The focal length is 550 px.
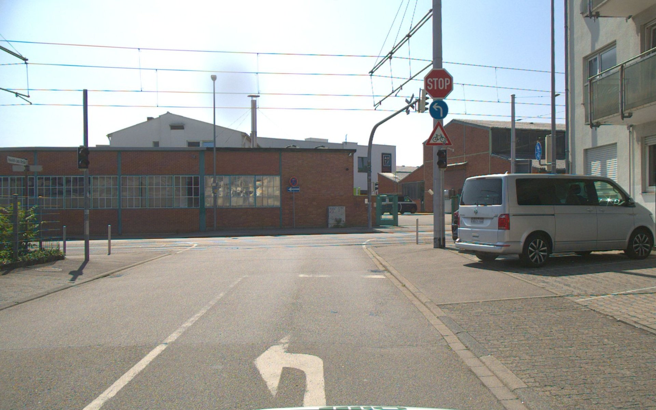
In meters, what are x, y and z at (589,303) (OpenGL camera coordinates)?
(3.60, -1.36, -7.76)

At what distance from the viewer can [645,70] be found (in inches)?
475

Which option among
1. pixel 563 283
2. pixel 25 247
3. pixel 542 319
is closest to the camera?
pixel 542 319

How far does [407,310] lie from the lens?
803cm

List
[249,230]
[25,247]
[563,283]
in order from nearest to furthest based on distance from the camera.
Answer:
[563,283], [25,247], [249,230]

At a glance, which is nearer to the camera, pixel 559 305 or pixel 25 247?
pixel 559 305

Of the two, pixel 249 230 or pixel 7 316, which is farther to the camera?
pixel 249 230

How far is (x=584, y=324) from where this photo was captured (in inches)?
261

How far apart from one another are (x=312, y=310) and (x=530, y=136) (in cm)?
4590

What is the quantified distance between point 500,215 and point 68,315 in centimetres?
826

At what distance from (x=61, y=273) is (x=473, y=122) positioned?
1739 inches

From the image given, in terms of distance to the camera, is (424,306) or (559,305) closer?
(559,305)

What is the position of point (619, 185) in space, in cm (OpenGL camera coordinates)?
(662, 37, -1276)

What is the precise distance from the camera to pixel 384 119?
33245 millimetres

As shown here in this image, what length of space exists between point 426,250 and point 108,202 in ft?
83.4

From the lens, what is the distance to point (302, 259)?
15.7 m

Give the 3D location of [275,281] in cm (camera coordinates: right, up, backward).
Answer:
(-115, -152, -1098)

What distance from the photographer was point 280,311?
7.86m

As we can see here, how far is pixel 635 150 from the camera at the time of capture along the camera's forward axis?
577 inches

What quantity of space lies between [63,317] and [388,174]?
212 feet

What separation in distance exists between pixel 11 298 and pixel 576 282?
377 inches

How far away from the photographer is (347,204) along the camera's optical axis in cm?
3763

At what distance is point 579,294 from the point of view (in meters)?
8.38
